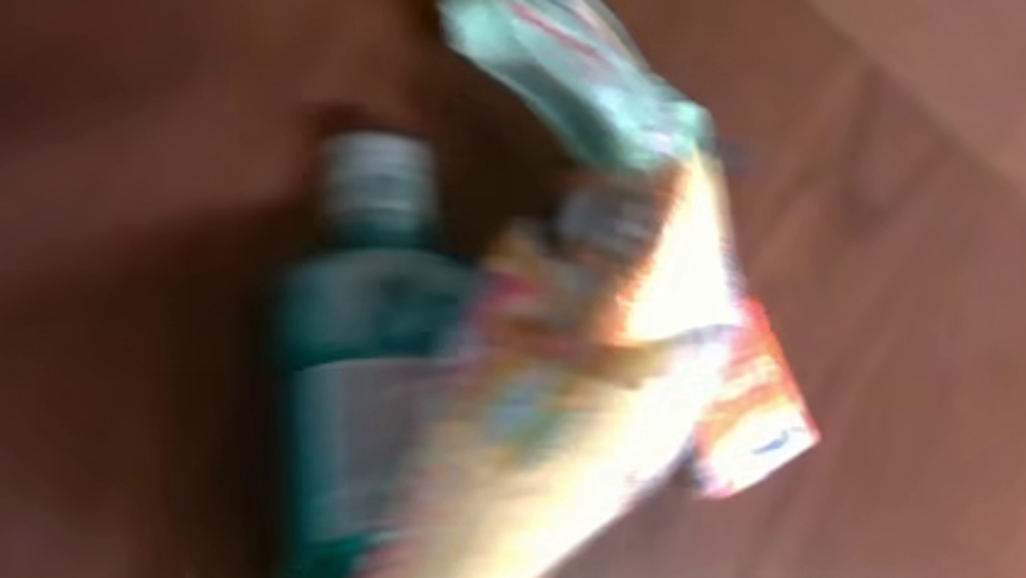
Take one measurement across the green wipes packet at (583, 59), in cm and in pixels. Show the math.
Physical size ≈ 5.1 cm
Opposite edges: (536, 111), (616, 23)
Size in the image = √((616 - 536)² + (111 - 23)²) = 119 px
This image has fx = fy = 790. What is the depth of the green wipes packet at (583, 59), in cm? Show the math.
Depth = focal length · physical size / size in the image = 790 · 5.1 / 119 = 33.9 cm
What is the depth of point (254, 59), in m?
0.301
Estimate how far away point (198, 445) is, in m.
0.279
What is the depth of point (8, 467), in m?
0.255
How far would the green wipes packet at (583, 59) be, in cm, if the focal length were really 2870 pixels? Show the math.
Depth = focal length · physical size / size in the image = 2870 · 5.1 / 119 = 123.0 cm
